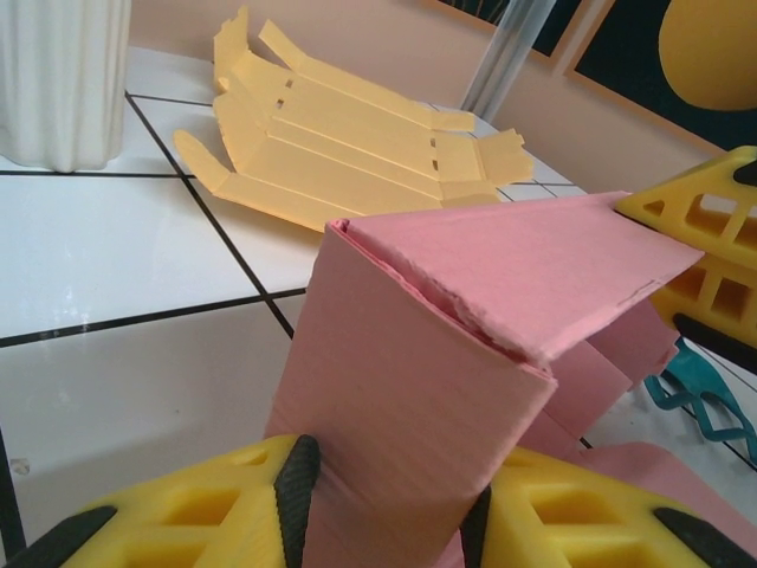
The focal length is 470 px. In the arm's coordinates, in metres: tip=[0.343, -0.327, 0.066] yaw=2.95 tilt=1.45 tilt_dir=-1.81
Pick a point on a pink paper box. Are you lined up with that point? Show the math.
Pink paper box: at (472, 355)
Spot straight below the gripper: (383, 457)
Error right in the image ≈ -0.003 m
Error up in the image ≈ -0.011 m (measured parallel to the ground, though from here the point appears above the landing spot)
Image right, in the arm's axes = (cos(yaw), sin(yaw)) = (cos(2.95), sin(2.95)) = (-0.982, 0.190)
Image up, in the arm's axes = (-sin(yaw), cos(yaw)) = (-0.190, -0.982)
Move = error right · image right + error up · image up = -0.003 · (-0.982, 0.190) + (-0.011) · (-0.190, -0.982) = (0.005, 0.010) m
Target = tip + move = (0.343, -0.327) + (0.005, 0.010) = (0.348, -0.317) m
Length of the move = √(0.005² + 0.010²) = 0.011 m
Lined up (within 0.02 m)? 0.011 < 0.02, so yes
